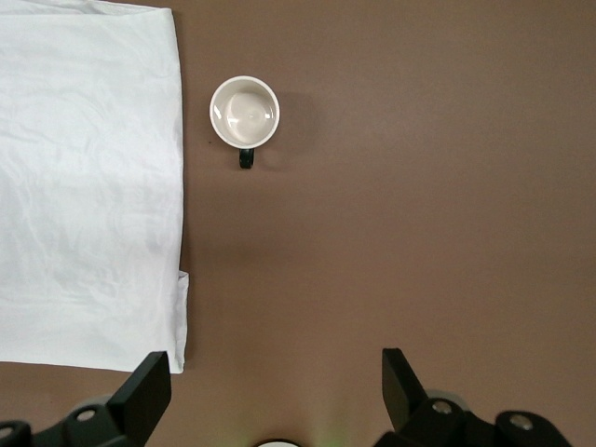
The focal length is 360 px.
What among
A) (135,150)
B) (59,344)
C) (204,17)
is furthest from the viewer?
(59,344)

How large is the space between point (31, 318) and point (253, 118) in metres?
0.510

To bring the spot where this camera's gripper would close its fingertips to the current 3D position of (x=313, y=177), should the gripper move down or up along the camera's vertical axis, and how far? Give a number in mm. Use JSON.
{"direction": "up", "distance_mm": 137}

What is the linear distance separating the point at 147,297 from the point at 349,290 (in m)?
0.342

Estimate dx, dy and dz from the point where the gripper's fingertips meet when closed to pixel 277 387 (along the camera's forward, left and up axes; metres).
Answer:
(0.491, 0.032, -0.237)

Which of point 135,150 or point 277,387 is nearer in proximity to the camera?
point 135,150

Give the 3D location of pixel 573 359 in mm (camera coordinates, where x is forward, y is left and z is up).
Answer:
(632, -483, -239)

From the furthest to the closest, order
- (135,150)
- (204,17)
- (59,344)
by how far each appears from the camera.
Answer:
(59,344) > (135,150) > (204,17)

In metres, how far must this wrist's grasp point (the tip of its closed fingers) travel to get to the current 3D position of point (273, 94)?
0.442

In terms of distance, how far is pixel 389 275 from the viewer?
0.612 m

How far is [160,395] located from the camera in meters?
0.139

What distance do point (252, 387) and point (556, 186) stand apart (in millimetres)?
623

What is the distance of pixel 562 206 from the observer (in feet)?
1.918

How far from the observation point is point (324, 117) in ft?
1.862

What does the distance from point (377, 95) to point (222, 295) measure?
41.8 centimetres

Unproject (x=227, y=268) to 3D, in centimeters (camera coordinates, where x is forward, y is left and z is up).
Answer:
(61.6, 12.4, -7.5)

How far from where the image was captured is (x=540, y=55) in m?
0.543

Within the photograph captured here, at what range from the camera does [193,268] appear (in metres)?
0.617

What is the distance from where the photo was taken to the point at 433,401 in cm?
10.8

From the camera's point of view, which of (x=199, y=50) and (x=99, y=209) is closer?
(x=199, y=50)

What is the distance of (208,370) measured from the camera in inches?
25.62

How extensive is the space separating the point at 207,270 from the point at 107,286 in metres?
0.168

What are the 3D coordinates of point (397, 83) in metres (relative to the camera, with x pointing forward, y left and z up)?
(0.555, -0.150, 0.219)

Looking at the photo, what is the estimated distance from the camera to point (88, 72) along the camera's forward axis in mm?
558

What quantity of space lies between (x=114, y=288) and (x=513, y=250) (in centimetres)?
67.4

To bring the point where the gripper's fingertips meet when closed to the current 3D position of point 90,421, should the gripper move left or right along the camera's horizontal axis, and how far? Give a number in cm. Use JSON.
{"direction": "left", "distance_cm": 4.8}

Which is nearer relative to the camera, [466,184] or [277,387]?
[466,184]
